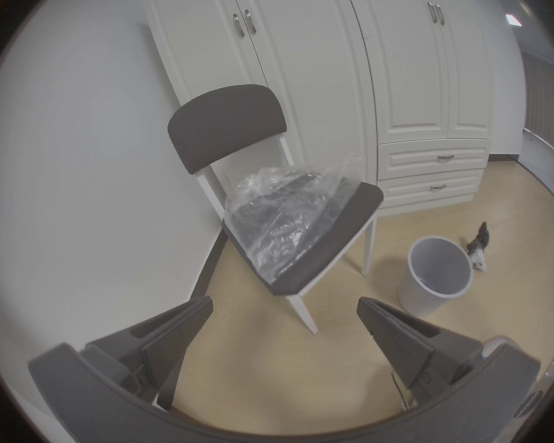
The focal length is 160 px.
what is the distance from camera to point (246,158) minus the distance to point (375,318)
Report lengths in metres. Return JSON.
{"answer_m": 0.658}
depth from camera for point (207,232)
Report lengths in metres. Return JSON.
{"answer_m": 0.978}
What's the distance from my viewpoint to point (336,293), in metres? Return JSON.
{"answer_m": 0.628}
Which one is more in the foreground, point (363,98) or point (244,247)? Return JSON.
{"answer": "point (244,247)"}
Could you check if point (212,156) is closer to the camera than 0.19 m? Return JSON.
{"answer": false}
